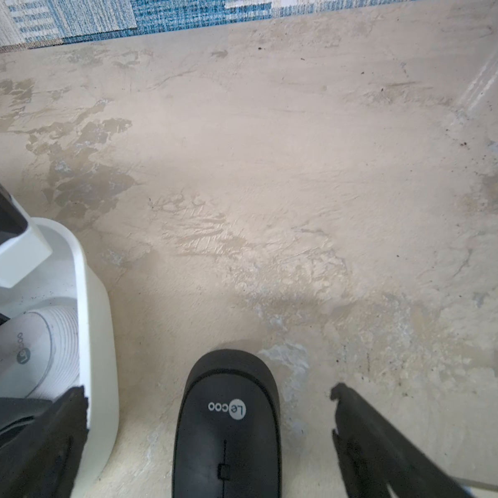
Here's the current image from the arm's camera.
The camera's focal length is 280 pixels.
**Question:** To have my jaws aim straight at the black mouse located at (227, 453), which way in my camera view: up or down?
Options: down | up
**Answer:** down

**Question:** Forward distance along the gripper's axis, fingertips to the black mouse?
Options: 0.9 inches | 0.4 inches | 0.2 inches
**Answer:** 0.9 inches

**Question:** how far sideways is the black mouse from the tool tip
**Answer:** 0.3 inches to the right

